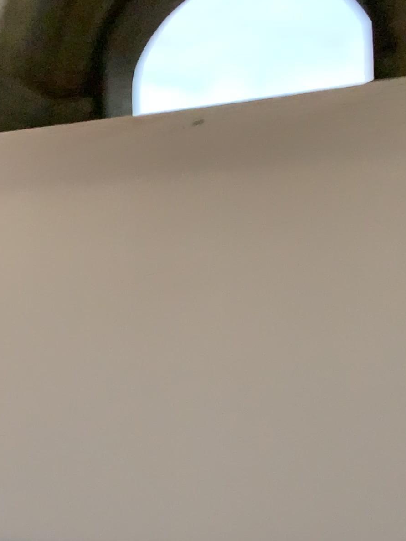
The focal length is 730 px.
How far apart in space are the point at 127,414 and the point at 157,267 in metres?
0.34

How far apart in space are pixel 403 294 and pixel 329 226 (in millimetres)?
210

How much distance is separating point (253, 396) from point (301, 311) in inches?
8.4

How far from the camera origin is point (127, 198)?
5.55 feet

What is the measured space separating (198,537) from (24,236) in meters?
0.82

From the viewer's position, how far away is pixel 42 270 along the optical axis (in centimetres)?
177

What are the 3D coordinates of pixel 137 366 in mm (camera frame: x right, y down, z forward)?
(-149, 219, 1658)

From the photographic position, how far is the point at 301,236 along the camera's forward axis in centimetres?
153

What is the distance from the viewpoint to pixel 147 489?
1633 millimetres

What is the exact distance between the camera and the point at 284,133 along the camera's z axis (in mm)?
1558

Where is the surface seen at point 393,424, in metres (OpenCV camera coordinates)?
(0.38, 0.31, 1.43)

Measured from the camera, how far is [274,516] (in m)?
1.51

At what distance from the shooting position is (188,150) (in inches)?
64.6

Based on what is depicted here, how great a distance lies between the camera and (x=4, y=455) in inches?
70.2

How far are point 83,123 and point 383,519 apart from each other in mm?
1120

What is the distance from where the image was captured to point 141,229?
65.9 inches

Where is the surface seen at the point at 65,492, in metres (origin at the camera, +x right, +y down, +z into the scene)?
(-0.32, 0.53, 1.71)
